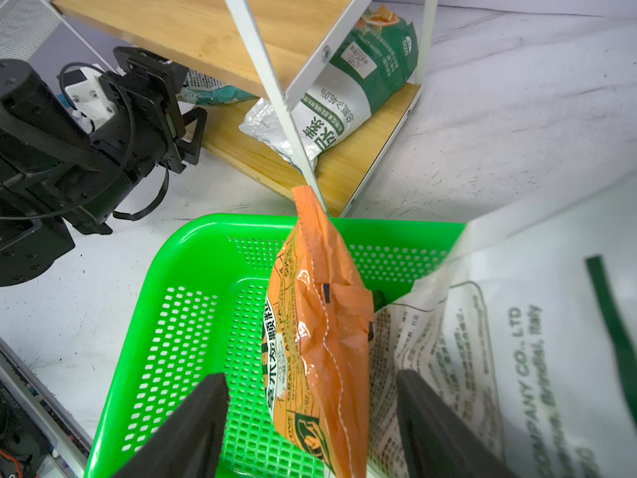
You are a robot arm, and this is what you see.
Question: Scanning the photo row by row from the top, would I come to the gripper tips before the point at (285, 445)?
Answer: yes

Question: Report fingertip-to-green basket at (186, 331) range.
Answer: about 229 mm

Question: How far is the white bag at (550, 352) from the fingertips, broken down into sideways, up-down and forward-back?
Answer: right: 57 mm; up: 36 mm; back: 18 mm

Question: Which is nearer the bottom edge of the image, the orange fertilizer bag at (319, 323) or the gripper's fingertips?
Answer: the gripper's fingertips

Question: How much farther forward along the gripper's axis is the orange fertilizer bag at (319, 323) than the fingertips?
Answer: about 45 mm

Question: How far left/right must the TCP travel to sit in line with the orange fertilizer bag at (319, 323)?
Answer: right: 6 mm

